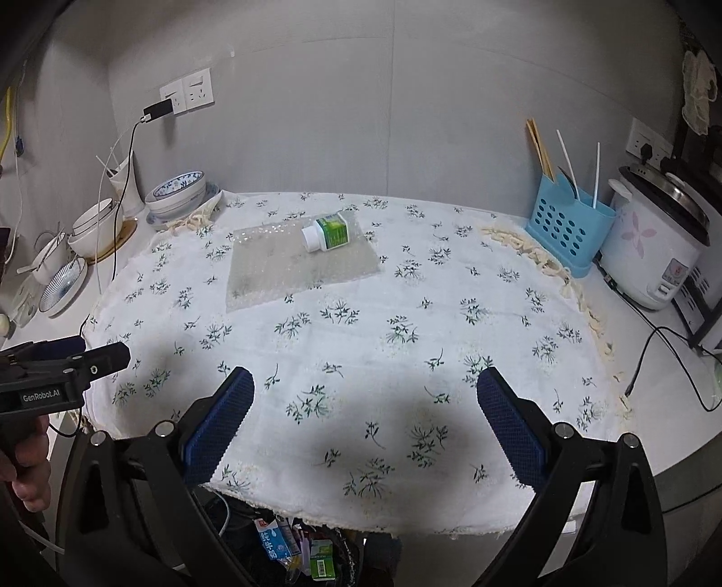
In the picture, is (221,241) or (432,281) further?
(221,241)

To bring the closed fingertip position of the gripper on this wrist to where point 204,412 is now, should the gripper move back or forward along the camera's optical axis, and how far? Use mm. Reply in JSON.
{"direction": "back", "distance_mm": 56}

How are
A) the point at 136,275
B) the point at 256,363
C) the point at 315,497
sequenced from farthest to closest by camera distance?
1. the point at 136,275
2. the point at 256,363
3. the point at 315,497

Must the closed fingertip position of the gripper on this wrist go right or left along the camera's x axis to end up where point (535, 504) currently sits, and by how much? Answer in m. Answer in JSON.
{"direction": "right", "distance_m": 0.036}

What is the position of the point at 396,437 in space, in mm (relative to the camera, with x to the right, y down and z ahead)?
(27, 132, 232)

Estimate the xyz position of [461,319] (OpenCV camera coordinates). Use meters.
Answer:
(0.116, 0.032, 0.330)

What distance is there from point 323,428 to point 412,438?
83 millimetres

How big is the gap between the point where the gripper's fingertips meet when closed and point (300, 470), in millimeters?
153

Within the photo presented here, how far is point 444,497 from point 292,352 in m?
0.214

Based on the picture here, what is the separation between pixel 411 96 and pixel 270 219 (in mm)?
351

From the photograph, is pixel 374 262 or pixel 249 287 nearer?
pixel 249 287

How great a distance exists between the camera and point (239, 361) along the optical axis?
0.932 ft

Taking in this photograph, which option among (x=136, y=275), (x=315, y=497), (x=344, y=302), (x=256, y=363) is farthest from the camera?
(x=136, y=275)

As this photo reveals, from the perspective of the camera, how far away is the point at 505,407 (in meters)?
0.083

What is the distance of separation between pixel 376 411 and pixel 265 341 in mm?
150

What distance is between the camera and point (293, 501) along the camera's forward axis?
0.603 feet

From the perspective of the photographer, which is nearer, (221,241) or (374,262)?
(374,262)

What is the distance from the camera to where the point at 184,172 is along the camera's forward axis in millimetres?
555

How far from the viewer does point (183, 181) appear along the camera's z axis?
0.526 metres

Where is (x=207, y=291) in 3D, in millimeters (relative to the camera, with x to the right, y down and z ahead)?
(-235, -4, 360)

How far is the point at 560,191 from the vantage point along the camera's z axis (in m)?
0.370

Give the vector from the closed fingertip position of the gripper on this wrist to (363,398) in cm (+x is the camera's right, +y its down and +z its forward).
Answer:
(-0.5, 6.6, 13.1)

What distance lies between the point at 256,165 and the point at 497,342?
579 millimetres

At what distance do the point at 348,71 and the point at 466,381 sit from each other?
1.725 ft

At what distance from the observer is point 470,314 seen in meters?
0.336

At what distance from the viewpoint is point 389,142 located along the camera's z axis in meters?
0.476

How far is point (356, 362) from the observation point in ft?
0.949
